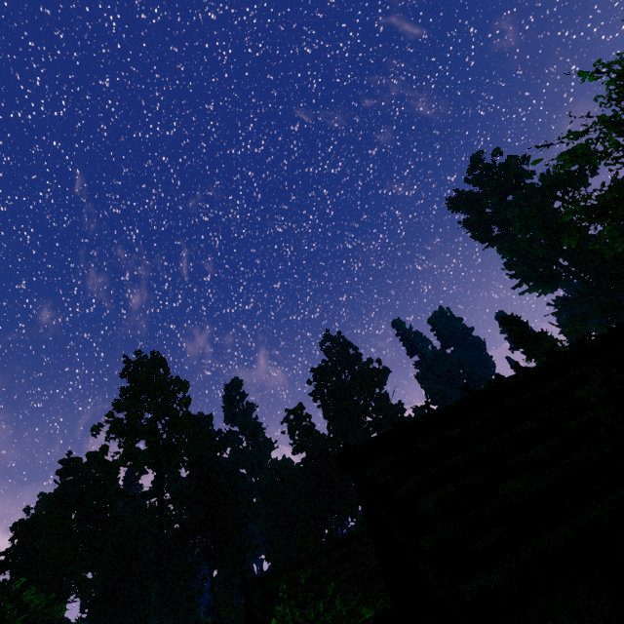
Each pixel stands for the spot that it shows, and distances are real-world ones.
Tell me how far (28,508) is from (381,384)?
76817 mm

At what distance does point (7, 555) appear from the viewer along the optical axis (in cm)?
4069

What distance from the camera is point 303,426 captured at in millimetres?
68625

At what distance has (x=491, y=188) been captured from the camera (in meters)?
71.6

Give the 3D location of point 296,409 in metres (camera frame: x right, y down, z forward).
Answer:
(-3.45, 22.40, 71.31)

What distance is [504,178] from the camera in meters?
72.4

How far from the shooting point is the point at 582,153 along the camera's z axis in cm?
5725

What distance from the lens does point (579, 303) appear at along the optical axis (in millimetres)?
72000

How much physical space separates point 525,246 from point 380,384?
4389 centimetres

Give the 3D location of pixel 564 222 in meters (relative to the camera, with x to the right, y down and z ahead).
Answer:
(53.42, -18.91, 66.12)

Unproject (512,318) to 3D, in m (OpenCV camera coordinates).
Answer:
(29.24, 0.92, 45.53)

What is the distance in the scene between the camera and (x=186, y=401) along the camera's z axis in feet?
195

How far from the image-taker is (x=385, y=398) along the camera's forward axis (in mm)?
79812

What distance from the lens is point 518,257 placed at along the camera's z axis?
76312 millimetres

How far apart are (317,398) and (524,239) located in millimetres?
56683
